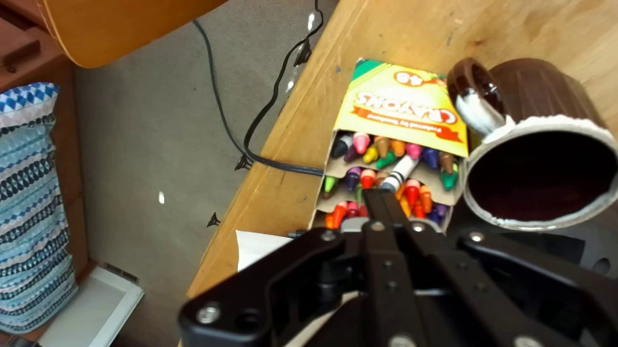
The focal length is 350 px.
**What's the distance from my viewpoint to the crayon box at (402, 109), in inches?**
8.3 in

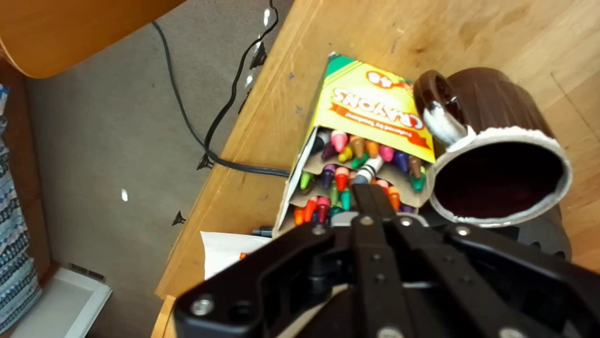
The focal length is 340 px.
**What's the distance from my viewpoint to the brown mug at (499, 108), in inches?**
7.2 in

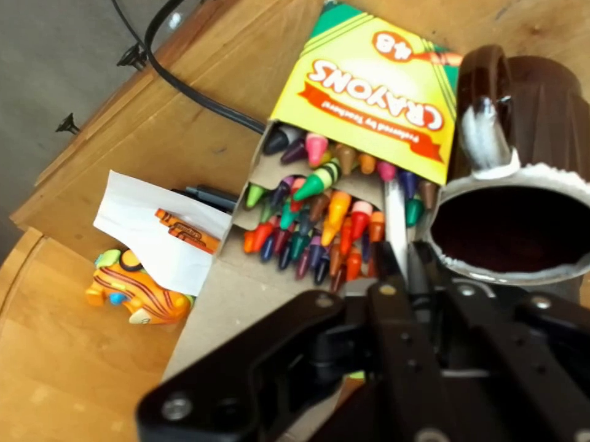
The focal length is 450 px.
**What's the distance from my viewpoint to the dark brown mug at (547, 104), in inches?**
7.0 in

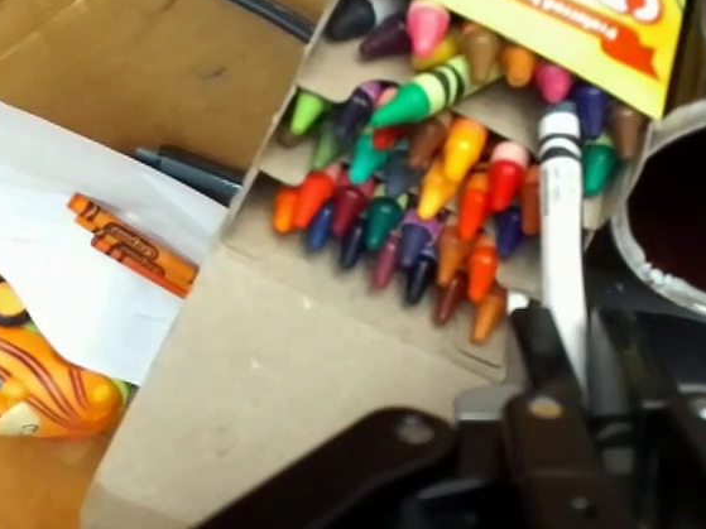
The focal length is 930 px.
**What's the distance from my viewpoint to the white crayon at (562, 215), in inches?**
7.3 in

